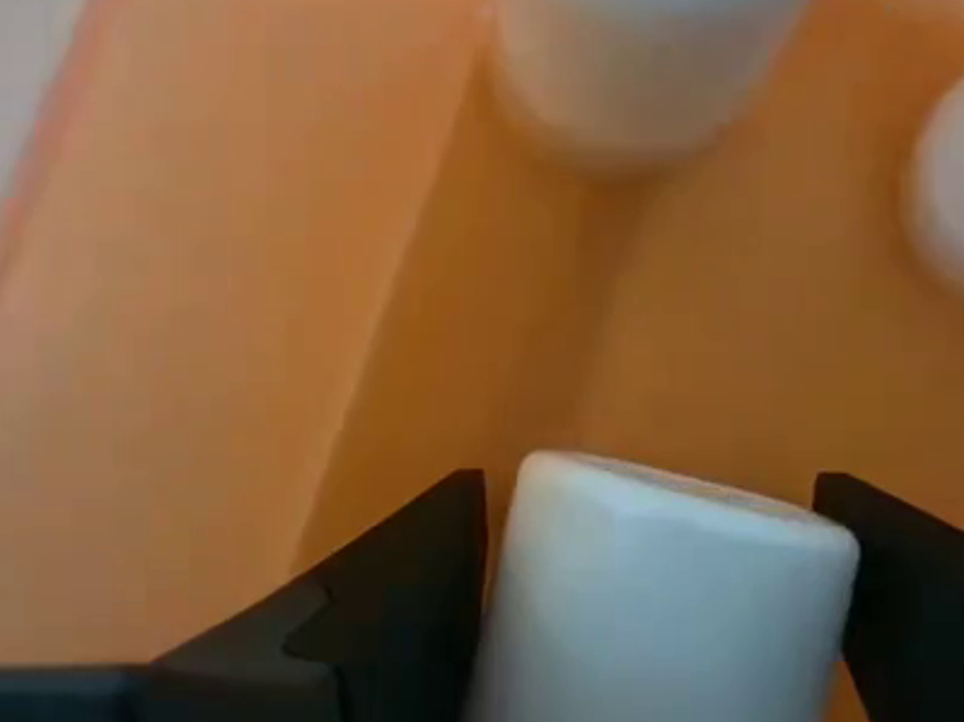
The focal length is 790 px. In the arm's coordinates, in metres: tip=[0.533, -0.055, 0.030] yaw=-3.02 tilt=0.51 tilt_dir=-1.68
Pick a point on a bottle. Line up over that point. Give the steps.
Bottle: pixel (634, 650)
Going straight down, the gripper lands at: (654, 506)
Gap right in the picture ~ -0.008 m
Gap up in the picture ~ -0.013 m
Picture right, in the arm's axes = (cos(yaw), sin(yaw)) = (cos(-3.02), sin(-3.02)) = (-0.993, -0.121)
Picture up, in the arm's axes = (-sin(yaw), cos(yaw)) = (0.121, -0.993)
Move = gap right * picture right + gap up * picture up = -0.008 * (-0.993, -0.121) + (-0.013) * (0.121, -0.993) = (0.006, 0.014) m
Target = tip + move = (0.533, -0.055) + (0.006, 0.014) = (0.539, -0.041) m
Length of the move = sqrt(0.006**2 + 0.014**2) = 0.015 m
Lined up before moving (within 0.02 m)? 0.015 < 0.02, so yes
